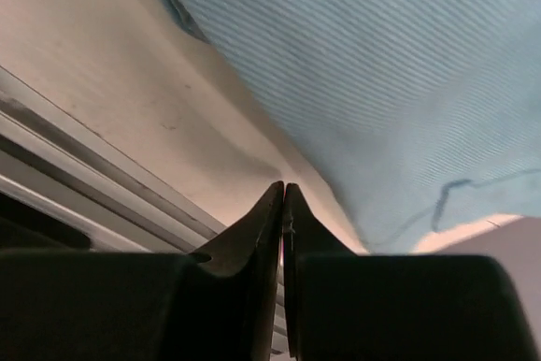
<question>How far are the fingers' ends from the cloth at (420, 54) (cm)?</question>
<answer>Something like 8 cm.</answer>
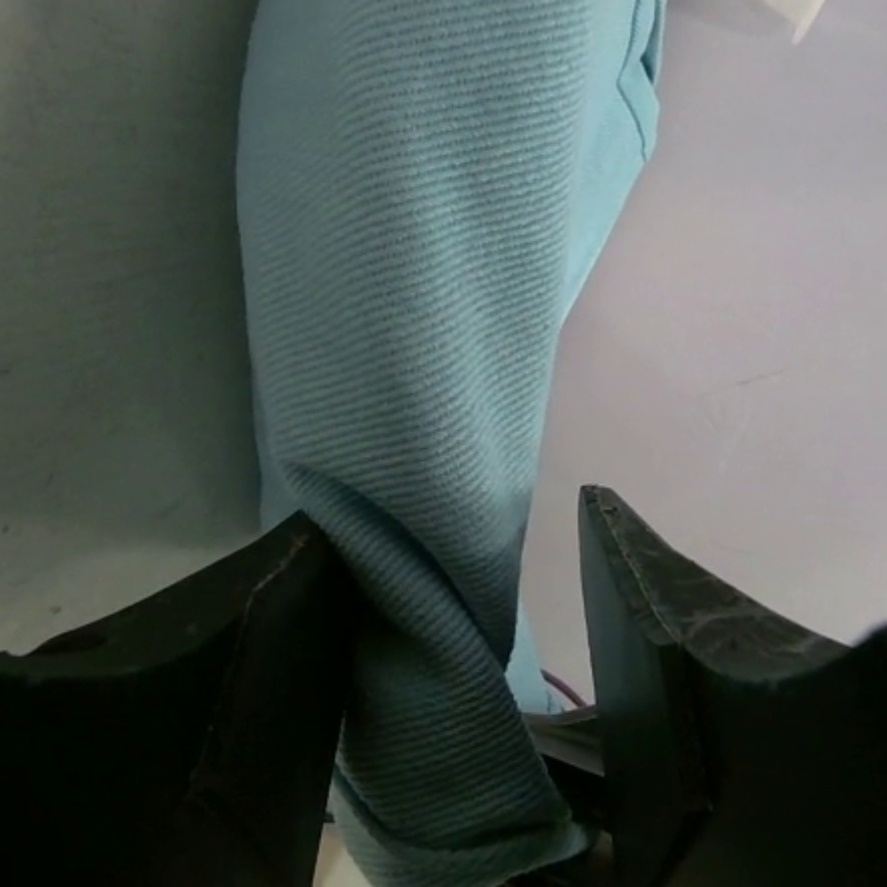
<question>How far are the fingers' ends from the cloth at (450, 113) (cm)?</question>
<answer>Something like 7 cm.</answer>
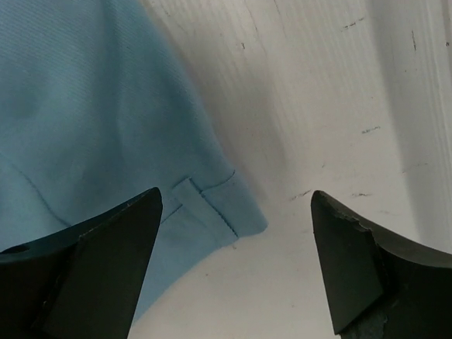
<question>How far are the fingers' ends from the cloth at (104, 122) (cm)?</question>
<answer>Something like 8 cm.</answer>
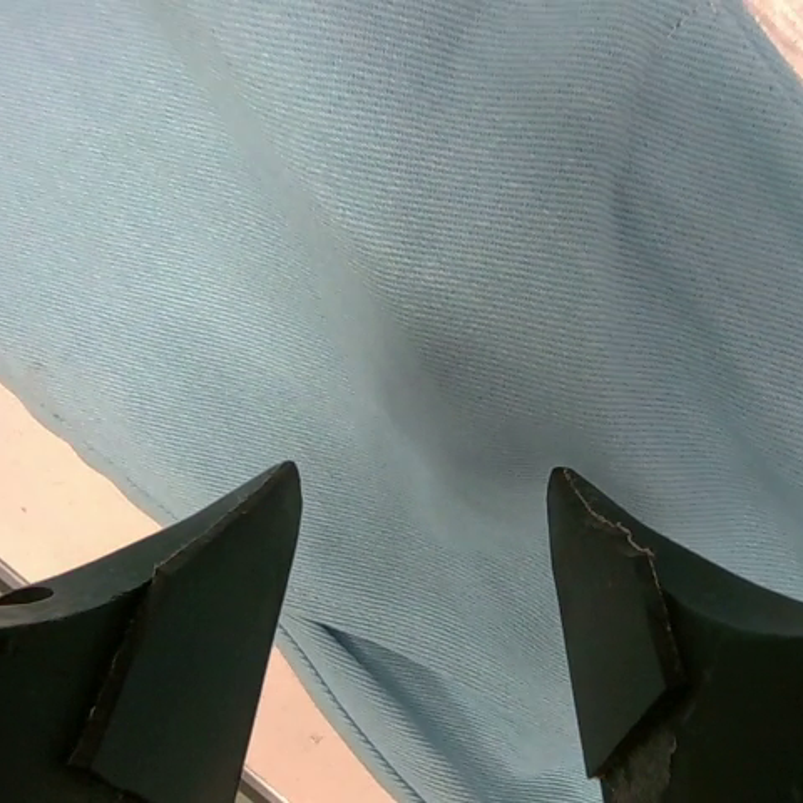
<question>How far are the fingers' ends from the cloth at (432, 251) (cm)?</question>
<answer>Something like 6 cm.</answer>
